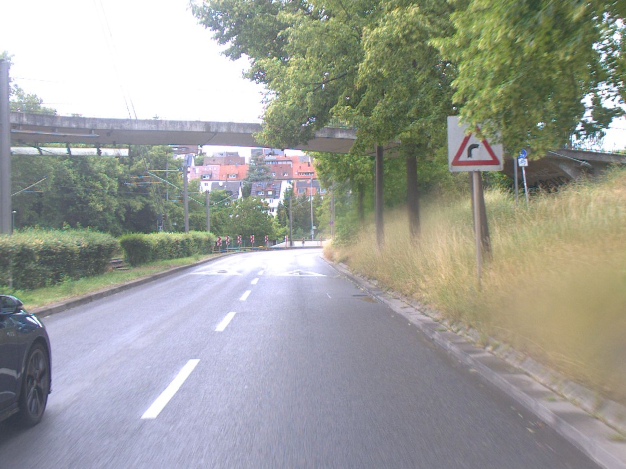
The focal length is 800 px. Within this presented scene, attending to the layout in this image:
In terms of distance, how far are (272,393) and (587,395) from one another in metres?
2.79

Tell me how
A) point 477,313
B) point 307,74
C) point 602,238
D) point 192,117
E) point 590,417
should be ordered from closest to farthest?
point 590,417 → point 477,313 → point 602,238 → point 307,74 → point 192,117

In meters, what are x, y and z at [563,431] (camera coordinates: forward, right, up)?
(6.12, 1.92, -1.44)

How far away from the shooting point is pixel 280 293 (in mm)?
19458

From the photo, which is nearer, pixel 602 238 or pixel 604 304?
pixel 604 304

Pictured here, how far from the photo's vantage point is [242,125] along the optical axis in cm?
3137

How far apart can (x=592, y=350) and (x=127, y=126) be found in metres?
25.8

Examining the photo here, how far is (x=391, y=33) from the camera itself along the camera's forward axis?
12606mm

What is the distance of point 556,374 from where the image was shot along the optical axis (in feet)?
24.1

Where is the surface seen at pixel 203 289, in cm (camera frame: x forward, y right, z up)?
(2078, -282, -135)

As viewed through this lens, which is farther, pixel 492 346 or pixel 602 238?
pixel 602 238

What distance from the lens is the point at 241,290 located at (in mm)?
20120

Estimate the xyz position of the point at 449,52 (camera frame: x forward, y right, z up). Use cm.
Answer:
(1138, 194, 247)

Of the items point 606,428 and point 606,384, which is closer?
point 606,428

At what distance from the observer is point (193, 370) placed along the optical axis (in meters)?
8.73

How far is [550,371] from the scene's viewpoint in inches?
296

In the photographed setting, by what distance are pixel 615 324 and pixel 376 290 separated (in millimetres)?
14199

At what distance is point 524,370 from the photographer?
794 centimetres

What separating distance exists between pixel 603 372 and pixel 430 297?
8191 millimetres

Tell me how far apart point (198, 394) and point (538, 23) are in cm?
499

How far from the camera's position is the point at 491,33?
31.7 ft

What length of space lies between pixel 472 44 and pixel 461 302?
360cm

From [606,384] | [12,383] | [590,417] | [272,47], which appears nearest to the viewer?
[12,383]
